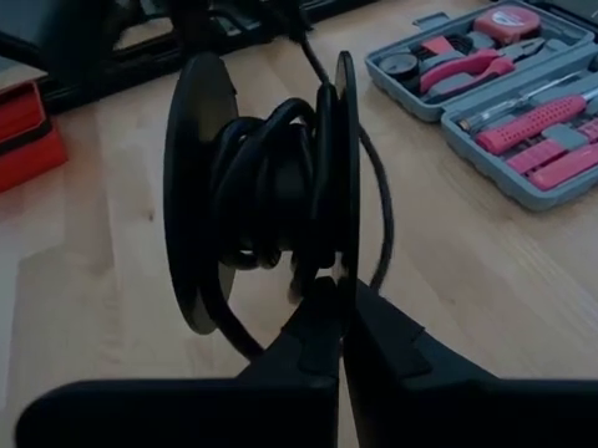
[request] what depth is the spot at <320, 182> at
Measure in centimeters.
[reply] Looks like 10.0 centimeters.
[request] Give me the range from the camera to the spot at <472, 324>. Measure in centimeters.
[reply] Estimated at 26.2 centimeters.
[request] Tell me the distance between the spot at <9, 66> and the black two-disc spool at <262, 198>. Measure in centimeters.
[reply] roughly 70.6 centimeters
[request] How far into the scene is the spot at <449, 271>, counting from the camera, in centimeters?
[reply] I'd say 28.8 centimeters.
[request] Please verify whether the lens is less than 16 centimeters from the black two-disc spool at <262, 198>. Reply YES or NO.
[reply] YES
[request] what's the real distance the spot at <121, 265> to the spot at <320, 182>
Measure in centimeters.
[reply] Somewhere around 28.9 centimeters.
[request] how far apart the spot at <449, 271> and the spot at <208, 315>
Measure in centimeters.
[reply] ~22.4 centimeters
